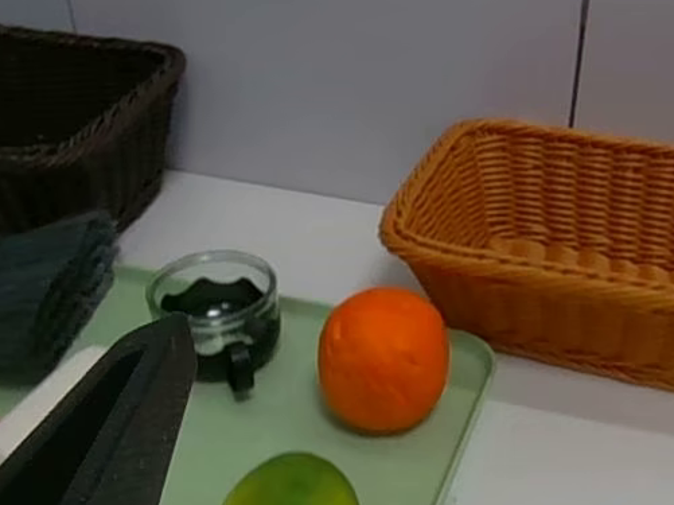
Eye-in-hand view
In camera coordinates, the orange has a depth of 45.3 centimeters.
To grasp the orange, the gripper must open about 6.9 centimeters.
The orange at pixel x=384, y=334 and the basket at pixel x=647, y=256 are 25.9 centimeters apart.
